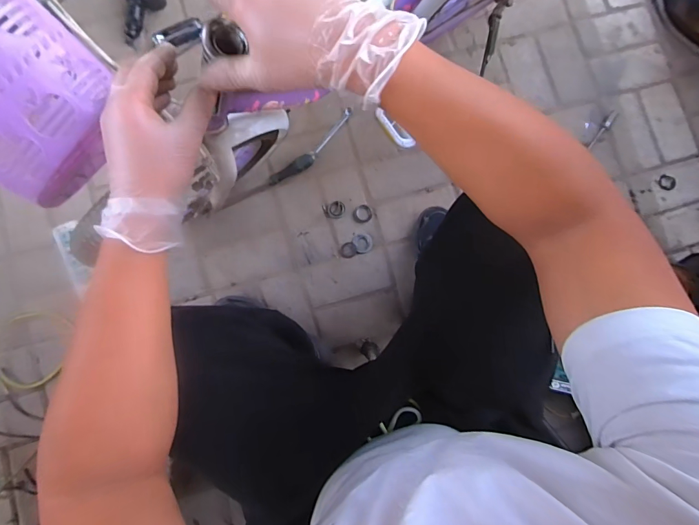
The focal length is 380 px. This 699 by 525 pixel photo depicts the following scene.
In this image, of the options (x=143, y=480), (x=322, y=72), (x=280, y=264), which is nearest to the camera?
(x=322, y=72)

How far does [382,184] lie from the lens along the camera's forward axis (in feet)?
2.858

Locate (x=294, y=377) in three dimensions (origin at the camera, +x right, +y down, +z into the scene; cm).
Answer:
(-6.9, 14.6, 47.9)

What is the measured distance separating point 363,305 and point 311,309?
11.5 centimetres

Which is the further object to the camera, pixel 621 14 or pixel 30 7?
pixel 621 14

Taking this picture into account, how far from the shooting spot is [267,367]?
0.478m

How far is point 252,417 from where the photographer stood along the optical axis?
46.6 centimetres

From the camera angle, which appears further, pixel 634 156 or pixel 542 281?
pixel 634 156

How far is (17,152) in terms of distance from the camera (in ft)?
1.026

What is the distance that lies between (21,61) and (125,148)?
0.107 meters

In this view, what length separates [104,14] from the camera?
0.864m

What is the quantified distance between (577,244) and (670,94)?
0.918 meters

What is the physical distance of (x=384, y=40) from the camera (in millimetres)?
249

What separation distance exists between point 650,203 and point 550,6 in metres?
0.517

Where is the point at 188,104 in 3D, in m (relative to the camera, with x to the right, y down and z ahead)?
(-0.131, -0.129, 0.309)

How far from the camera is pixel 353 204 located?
0.863 meters

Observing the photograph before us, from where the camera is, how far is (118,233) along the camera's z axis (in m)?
0.288

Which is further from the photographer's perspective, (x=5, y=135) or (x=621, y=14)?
(x=621, y=14)

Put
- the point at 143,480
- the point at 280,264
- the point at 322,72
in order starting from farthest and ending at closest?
the point at 280,264
the point at 143,480
the point at 322,72

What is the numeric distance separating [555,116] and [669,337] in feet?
2.746

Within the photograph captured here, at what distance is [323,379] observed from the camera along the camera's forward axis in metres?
0.479

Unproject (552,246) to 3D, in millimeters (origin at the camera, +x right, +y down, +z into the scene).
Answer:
(158, -12, 294)

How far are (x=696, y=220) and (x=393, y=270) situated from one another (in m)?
0.700
